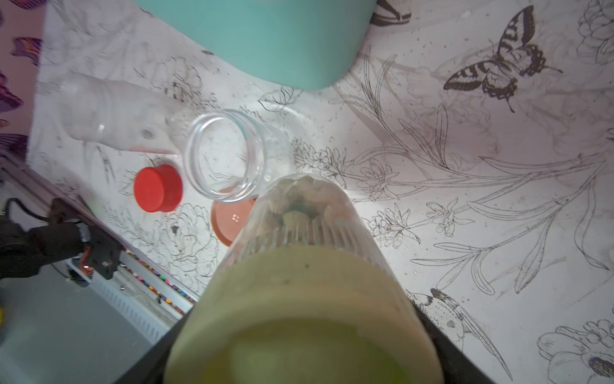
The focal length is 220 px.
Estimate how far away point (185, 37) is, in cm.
32.5
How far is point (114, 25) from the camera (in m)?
0.369
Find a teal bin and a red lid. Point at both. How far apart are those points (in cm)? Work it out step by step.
Teal bin: pixel (291, 42), depth: about 15.8 cm
Red lid: pixel (158, 187), depth: about 32.1 cm
Gap in the image plane: about 22.7 cm
Depth gap = 32.1 - 15.8 = 16.3 cm
Total distance = sqrt(gap in the image plane^2 + depth gap^2) = sqrt(22.7^2 + 16.3^2) = 27.9 cm
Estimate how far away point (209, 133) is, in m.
0.208
